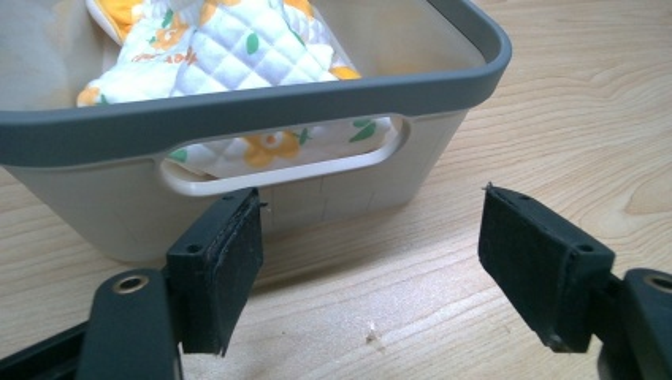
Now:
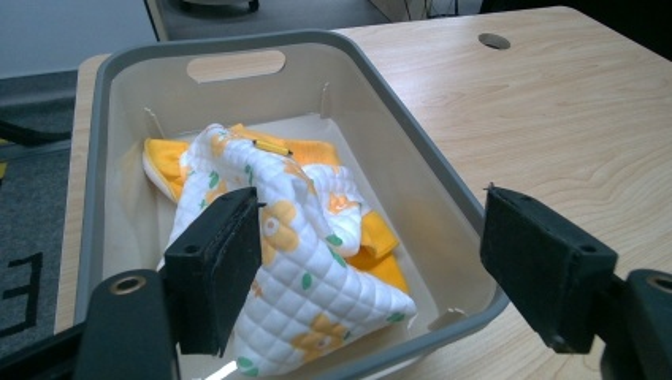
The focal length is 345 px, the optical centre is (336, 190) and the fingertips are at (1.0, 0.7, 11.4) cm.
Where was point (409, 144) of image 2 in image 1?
out of view
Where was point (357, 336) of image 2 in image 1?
[317, 145]
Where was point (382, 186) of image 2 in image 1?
[360, 47]
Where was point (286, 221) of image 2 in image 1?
out of view
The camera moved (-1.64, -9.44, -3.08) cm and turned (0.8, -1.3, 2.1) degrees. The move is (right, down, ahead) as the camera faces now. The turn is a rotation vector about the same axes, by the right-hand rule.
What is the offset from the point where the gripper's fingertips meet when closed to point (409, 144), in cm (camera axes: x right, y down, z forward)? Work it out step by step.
Same point in image 1: out of view, so can't triangulate
Estimated depth ≈ 23.5 cm
Right of the camera = (x - centre x) * depth / focal length = (409 - 336) * 23.5 / 345 = 5.0 cm
Down from the camera = (y - centre y) * depth / focal length = (144 - 190) * 23.5 / 345 = -3.1 cm
From the fingertips = (right, down, depth) - fingertips = (5.0, -3.1, 23.5) - (1.0, 0.7, 11.4) = (4.0, -3.8, 12.1) cm
Would the fingertips close on that exact spot? no
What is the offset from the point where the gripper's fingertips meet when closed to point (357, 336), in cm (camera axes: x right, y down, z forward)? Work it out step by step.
Same point in image 1: (317, 145)
Lens distortion: small
With the camera's turn undone = (317, 145) rotated by (-0.8, 1.3, -2.1) degrees = (323, 151)
Parallax in y = 151 - 336 = -185 px
Pixels from centre = 151 - 190 = -39 px
Depth = (focal length * move down - pixels from centre * move ahead) / parallax = (345 * (-9.44) - (-39) * (-3.08)) / (-185) = (-3256.8 - 120.12) / (-185) = -3376.92 / (-185) = 18.3 cm
Right of the camera = (x - centre x) * depth / focal length = (357 - 336) * 18.3 / 345 = 1.1 cm
Down from the camera = (y - centre y) * depth / focal length = (336 - 190) * 18.3 / 345 = 7.7 cm
From the fingertips = (right, down, depth) - fingertips = (1.1, 7.7, 18.3) - (1.0, 0.7, 11.4) = (0.1, 7.0, 6.9) cm
Would the fingertips close on that exact spot? no
